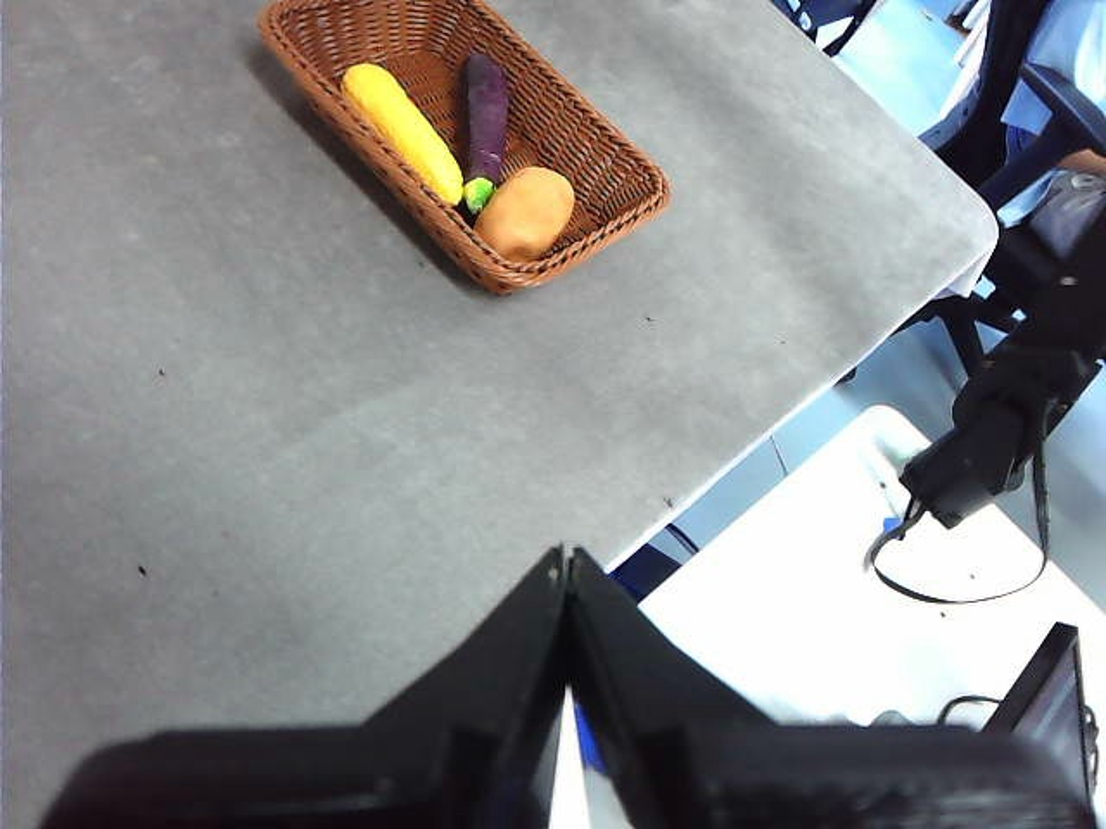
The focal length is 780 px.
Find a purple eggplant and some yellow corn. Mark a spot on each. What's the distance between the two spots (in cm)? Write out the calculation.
Purple eggplant: pixel (486, 78), depth ≈ 64.9 cm
Yellow corn: pixel (370, 87), depth ≈ 58.8 cm
Offset in the image plane ≈ 8.7 cm
Depth offset = 64.9 − 58.8 = 6.1 cm
Distance = √(offset in the image plane² + depth offset²) = √(8.7² + 6.1²) = 10.6 cm
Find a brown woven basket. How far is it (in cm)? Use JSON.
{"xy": [424, 38], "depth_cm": 67.5}
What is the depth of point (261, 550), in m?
0.432
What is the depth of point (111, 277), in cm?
48.4
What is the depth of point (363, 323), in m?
0.528
